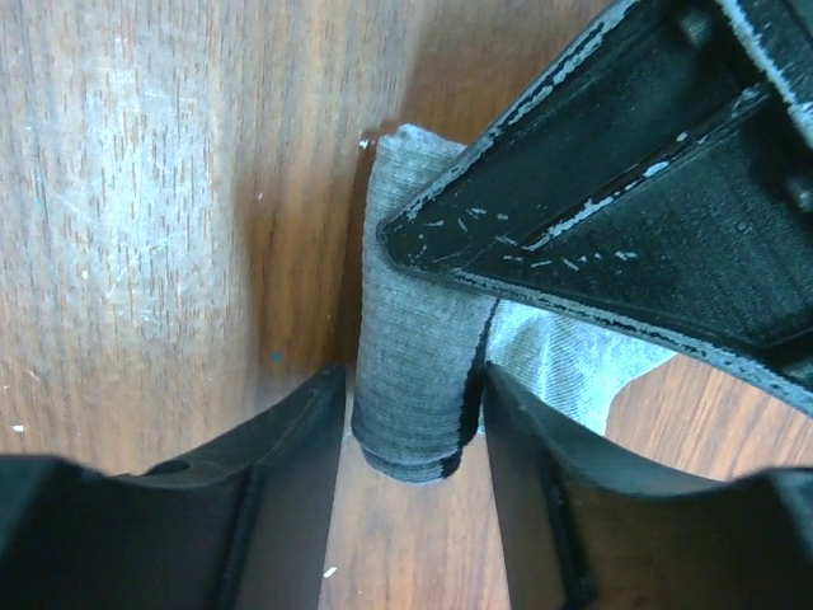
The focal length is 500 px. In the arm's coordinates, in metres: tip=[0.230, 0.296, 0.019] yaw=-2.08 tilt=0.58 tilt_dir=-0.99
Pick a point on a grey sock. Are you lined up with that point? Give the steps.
Grey sock: at (427, 339)
Going straight down, the gripper lands at: (412, 372)
Error right in the picture ≈ -0.002 m
Error up in the picture ≈ 0.020 m
Picture right, in the arm's axes = (cos(yaw), sin(yaw)) = (cos(-2.08), sin(-2.08)) = (-0.487, -0.873)
Picture up, in the arm's axes = (-sin(yaw), cos(yaw)) = (0.873, -0.487)
Move = error right × picture right + error up × picture up = -0.002 × (-0.487, -0.873) + 0.020 × (0.873, -0.487) = (0.018, -0.008) m
Target = tip + move = (0.230, 0.296) + (0.018, -0.008) = (0.248, 0.288) m
Length of the move = √(0.018² + (-0.008)²) = 0.01970 m
Lined up (within 0.02 m)? 0.01970 < 0.02, so yes
